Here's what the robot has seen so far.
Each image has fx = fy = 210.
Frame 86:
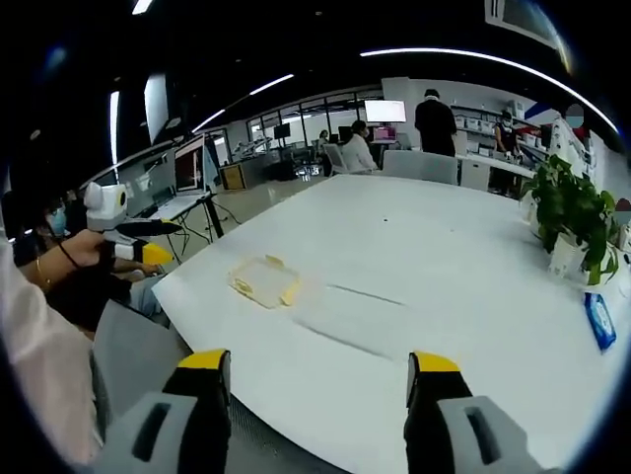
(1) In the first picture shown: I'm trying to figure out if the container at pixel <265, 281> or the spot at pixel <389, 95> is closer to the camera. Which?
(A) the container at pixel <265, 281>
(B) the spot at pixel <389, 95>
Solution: (A)
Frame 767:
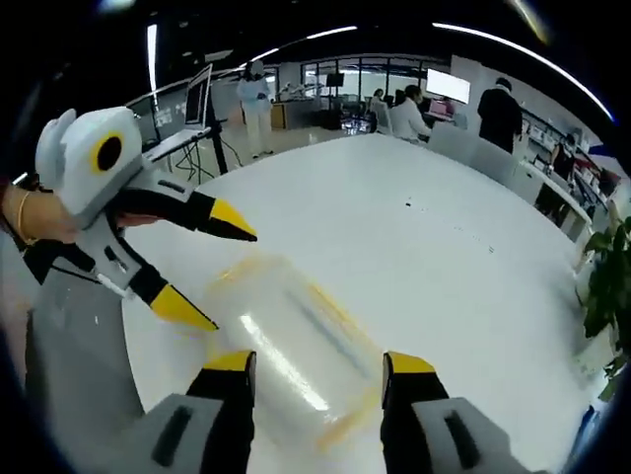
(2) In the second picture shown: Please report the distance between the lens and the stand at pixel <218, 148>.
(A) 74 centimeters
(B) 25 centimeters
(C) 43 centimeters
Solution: (A)
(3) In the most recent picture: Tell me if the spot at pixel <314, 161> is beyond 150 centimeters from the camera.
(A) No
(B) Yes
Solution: (A)
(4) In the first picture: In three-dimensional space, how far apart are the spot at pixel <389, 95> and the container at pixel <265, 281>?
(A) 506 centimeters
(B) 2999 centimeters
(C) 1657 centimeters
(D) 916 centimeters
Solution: (A)
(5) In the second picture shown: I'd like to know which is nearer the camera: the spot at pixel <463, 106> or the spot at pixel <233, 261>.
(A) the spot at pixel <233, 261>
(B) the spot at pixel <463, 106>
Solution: (A)
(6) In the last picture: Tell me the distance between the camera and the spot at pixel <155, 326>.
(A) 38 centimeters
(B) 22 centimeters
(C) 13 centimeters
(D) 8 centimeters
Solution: (B)
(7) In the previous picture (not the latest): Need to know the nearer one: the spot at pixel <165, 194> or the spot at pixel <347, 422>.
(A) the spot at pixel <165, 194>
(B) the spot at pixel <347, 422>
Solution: (B)
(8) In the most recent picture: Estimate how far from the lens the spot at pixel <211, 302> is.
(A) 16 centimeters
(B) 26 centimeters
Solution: (B)
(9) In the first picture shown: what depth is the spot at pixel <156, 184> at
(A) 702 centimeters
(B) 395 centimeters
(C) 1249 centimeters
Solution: (B)
